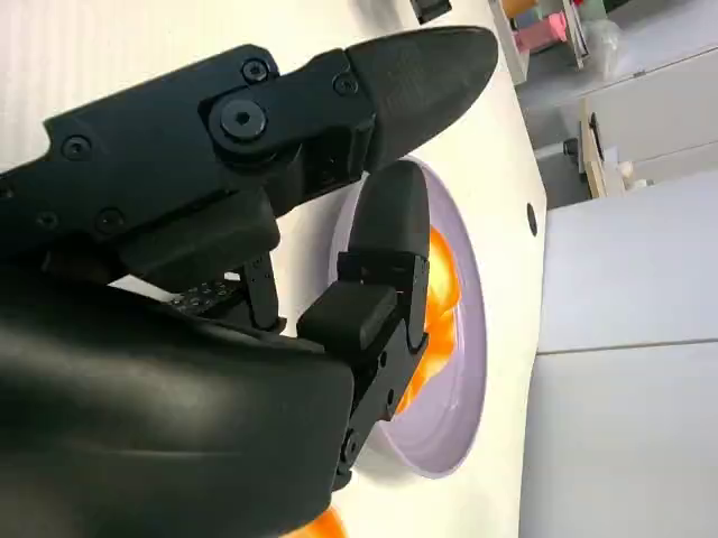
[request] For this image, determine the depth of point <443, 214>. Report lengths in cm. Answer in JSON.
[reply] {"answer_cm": 37.3}
